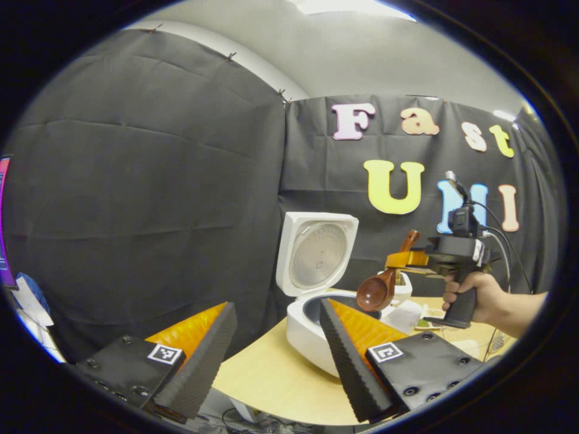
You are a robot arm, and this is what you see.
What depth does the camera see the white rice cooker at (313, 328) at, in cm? 40.2 cm
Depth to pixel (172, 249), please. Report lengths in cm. 65.0 cm
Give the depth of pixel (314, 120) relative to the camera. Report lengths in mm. 1240 mm
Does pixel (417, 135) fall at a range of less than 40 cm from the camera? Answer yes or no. no
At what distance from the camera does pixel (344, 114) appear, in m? 1.145 m
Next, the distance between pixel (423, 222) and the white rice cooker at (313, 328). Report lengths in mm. 866 mm
